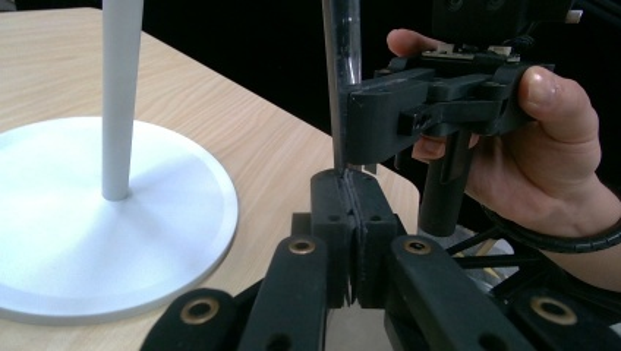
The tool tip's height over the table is 170 millimetres.
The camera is 237 millimetres above the table.
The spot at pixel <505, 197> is 157 millimetres above the table.
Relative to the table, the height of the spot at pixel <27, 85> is 0 millimetres.
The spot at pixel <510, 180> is 167 millimetres above the table.
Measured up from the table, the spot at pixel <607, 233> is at 162 millimetres.
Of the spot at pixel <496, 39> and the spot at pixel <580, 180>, the spot at pixel <496, 39> is higher.
